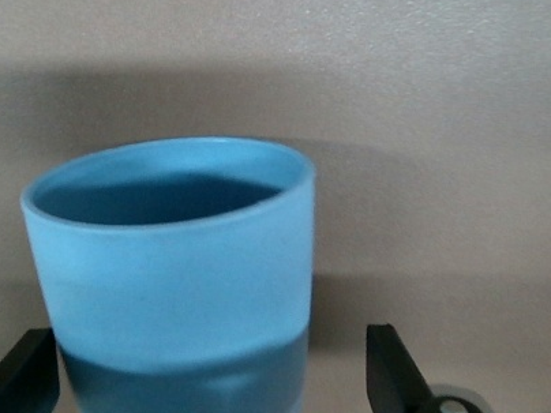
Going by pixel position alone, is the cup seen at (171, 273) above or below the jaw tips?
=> The cup seen at (171, 273) appears above the jaw tips in the 2D image.
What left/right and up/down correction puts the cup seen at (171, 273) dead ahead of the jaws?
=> 0.3 in left and 1.5 in up in the end effector's frame.
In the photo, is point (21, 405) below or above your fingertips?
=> In the photo, point (21, 405) is below the fingertips.
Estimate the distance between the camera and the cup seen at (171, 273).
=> It's roughly 4.5 in from the lens.
